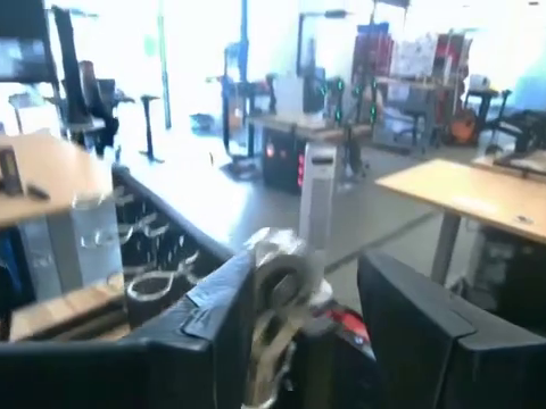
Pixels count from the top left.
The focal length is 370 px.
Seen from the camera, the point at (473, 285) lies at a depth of 2.20 m.
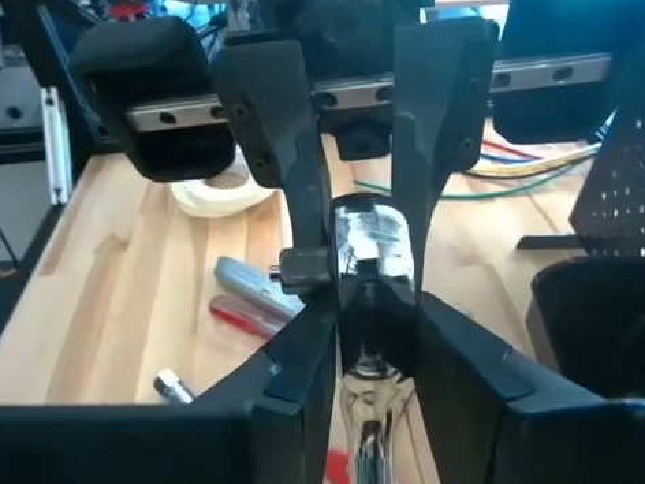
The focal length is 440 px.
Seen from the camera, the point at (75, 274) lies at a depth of 0.49 m.
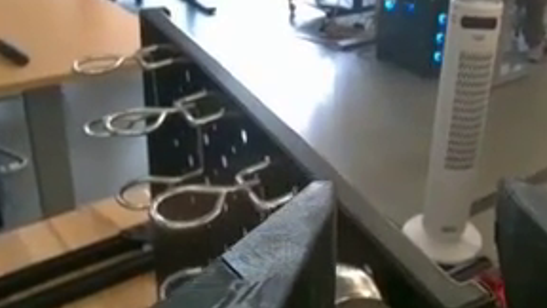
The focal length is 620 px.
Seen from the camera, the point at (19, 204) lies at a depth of 2.34 m.
